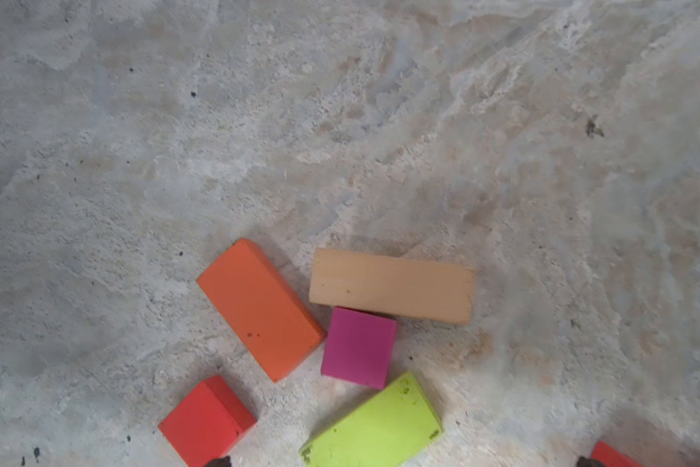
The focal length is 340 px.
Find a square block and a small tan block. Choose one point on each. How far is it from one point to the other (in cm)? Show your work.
Square block: pixel (208, 423), depth ~ 16.0 cm
Small tan block: pixel (365, 281), depth ~ 16.0 cm
Gap in the image plane ~ 9.4 cm
Depth gap = 16.0 - 16.0 = 0.0 cm
Total distance = sqrt(gap in the image plane**2 + depth gap**2) = sqrt(9.4**2 + 0.0**2) = 9.4 cm
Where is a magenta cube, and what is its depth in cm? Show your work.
Location: (362, 333)
Opposite edges: (327, 340), (390, 354)
Size in pixels = sqrt((390 - 327)**2 + (354 - 340)**2) = 65 px
Actual size ~ 3.0 cm
Distance from the camera = focal length * actual size / size in pixels = 340 * 3.0 / 65 = 15.7 cm
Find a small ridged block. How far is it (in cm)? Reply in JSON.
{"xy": [379, 436], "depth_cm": 15.5}
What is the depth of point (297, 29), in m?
0.18
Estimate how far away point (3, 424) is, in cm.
18.1
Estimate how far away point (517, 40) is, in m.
0.18
